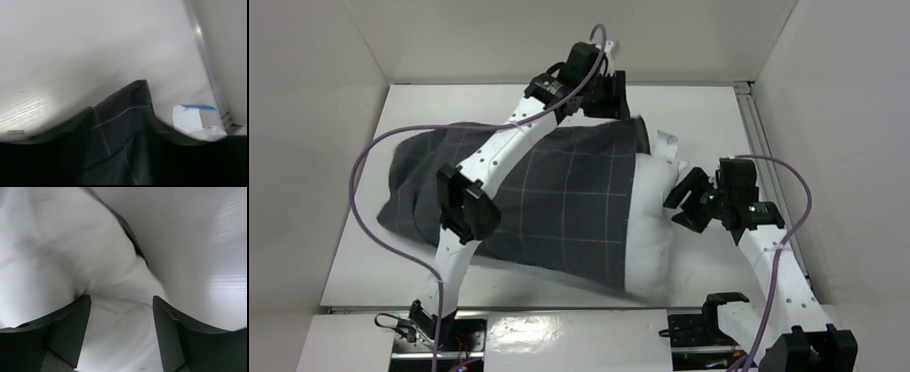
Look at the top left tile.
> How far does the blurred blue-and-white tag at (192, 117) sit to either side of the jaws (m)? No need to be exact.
right by 0.23 m
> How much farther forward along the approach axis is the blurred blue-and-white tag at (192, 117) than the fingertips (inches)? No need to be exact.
7 in
